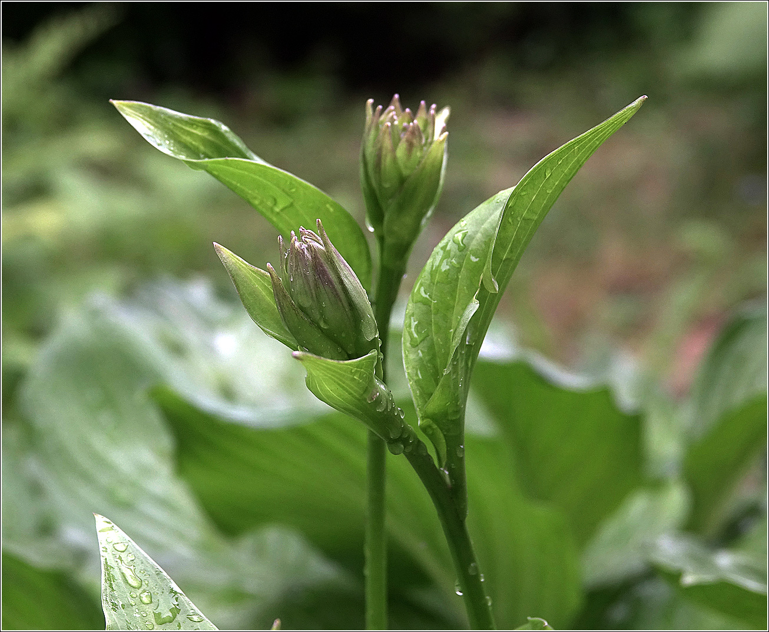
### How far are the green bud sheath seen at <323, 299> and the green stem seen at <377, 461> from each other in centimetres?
7

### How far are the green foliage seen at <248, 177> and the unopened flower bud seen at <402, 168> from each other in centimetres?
4

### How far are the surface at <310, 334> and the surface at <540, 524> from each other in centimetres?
22

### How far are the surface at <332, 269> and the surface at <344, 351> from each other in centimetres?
2

